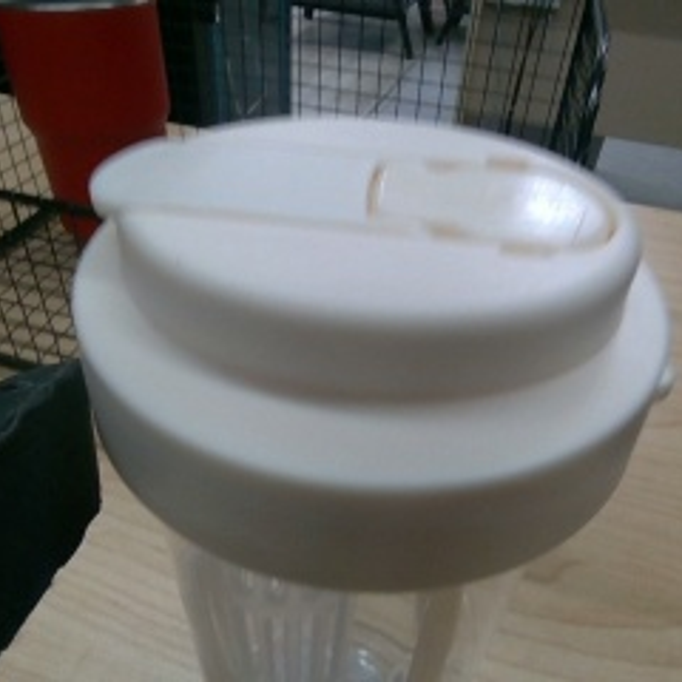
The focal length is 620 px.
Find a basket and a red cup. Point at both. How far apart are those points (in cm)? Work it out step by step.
Basket: at (257, 61), depth ≈ 179.2 cm
Red cup: at (80, 49), depth ≈ 30.6 cm
Offset across the image ≈ 68.0 cm
Depth offset = 179.2 - 30.6 = 148.6 cm
Straight-line distance = √(offset across the image² + depth offset²) = √(68.0² + 148.6²) = 163.4 cm
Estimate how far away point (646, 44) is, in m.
1.367
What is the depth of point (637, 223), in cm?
46.2
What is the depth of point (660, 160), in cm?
219.4
